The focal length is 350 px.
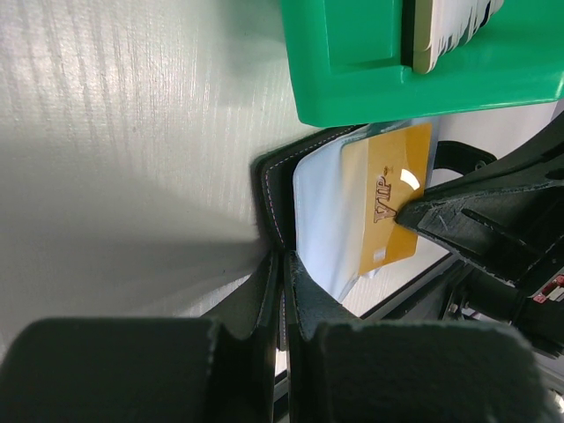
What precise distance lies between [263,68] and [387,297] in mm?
234

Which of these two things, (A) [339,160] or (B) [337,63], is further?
(A) [339,160]

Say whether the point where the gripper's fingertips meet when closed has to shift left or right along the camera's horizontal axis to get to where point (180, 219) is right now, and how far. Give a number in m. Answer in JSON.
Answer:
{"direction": "left", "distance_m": 0.036}

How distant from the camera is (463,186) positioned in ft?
0.615

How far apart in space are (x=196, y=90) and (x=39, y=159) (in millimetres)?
44

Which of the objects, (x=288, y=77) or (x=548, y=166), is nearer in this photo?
(x=288, y=77)

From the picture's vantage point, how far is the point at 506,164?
0.607ft

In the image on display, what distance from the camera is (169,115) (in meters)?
0.091

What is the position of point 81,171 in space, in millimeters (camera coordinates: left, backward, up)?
(55, -81, 11)

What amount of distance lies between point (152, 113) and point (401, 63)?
66 mm

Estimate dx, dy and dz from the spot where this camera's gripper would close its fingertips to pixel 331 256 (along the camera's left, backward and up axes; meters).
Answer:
(-0.023, -0.027, -0.006)

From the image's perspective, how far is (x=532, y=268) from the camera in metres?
0.189

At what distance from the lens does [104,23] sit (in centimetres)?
7.2

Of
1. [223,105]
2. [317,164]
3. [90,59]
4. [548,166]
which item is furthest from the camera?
[548,166]

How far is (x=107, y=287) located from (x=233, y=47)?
8.3 centimetres

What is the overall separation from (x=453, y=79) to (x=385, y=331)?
0.074 m

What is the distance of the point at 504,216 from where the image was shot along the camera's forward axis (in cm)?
18.6

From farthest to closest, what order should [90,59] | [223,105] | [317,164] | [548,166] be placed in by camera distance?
[548,166] > [317,164] > [223,105] > [90,59]

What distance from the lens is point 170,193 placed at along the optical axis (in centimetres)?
10.1

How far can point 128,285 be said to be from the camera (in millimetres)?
102

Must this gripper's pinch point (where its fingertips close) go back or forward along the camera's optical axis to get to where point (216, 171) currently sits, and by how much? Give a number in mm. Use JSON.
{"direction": "back", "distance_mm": 40}

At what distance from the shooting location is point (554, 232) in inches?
7.08

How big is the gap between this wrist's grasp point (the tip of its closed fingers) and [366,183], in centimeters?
5.9

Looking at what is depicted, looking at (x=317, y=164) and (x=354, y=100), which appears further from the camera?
(x=317, y=164)

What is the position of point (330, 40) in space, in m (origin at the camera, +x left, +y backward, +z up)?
(-0.008, -0.074, 0.040)

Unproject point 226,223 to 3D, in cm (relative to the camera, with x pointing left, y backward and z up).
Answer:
(2.5, -12.1, -0.4)
